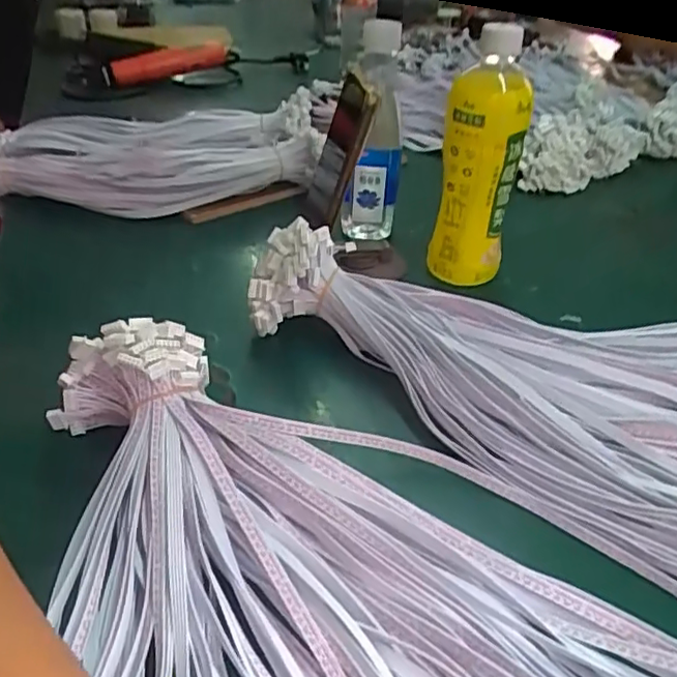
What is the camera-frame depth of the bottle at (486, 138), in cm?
51.0
